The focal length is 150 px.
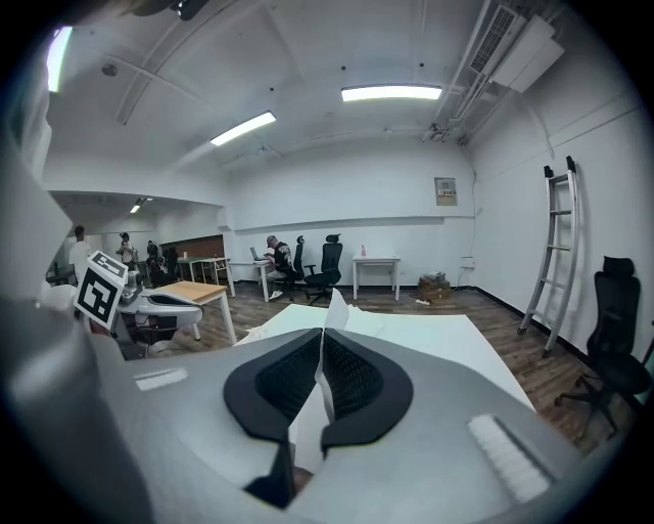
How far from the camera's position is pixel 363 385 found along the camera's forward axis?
2.84 inches

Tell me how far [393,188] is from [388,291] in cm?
174.0

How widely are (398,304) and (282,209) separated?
2.62m

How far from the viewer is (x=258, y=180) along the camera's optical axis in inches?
113.60

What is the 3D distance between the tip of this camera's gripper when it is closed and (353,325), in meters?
0.49

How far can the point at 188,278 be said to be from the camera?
3454 millimetres

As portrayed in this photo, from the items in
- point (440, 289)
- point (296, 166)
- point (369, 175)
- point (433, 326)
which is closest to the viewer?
point (433, 326)

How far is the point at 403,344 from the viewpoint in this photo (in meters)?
0.43

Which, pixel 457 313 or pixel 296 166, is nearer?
pixel 457 313

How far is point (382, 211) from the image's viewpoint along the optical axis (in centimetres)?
239.7

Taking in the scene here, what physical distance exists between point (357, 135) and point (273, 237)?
2.23m

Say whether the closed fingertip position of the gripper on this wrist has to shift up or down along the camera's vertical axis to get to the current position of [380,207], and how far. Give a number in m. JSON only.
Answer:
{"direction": "up", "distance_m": 0.859}

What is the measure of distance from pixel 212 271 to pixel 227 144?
2.97 m

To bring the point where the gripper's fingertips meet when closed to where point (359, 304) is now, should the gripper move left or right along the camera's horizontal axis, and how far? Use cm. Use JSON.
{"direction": "right", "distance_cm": 48.4}

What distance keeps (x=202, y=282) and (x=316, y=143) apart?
406.2cm

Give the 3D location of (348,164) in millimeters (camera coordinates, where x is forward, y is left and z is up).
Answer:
(2402, -375, 1583)

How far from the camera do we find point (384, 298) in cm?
230.9

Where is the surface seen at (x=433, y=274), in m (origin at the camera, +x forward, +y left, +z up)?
(2.155, -1.706, -0.302)

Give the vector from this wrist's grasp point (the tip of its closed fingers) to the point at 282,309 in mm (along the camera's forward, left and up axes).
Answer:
(2021, 648, -734)

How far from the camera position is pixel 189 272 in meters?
3.50

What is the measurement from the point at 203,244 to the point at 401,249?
477.9cm

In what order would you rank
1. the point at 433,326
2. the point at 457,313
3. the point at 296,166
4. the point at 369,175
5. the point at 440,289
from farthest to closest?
the point at 296,166
the point at 369,175
the point at 440,289
the point at 457,313
the point at 433,326

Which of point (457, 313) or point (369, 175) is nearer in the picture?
point (457, 313)

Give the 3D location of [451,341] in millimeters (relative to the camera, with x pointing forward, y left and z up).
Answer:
(388, -413, -284)

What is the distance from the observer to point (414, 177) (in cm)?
215.5

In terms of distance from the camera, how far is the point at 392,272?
2.57 m
